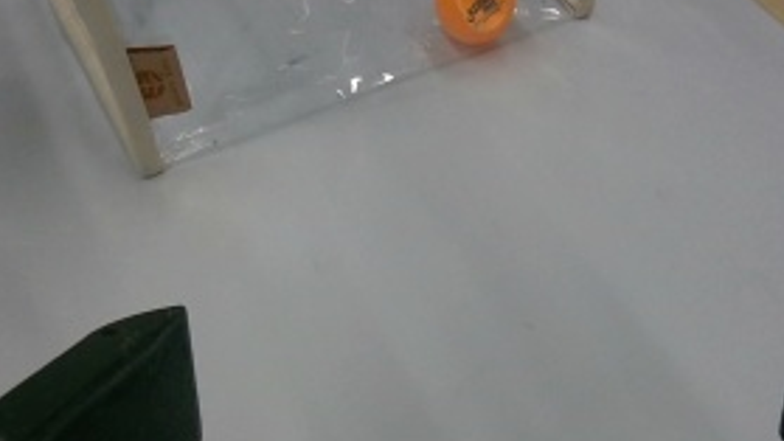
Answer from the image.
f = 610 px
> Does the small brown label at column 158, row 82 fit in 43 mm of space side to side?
Yes.
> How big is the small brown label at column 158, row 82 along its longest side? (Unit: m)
0.028 m, roughly.
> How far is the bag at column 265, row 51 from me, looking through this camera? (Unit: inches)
12.2 in or so.
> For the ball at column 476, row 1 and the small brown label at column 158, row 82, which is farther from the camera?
The ball is the farther one.
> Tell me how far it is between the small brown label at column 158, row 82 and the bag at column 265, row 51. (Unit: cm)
About 8.3 cm apart.
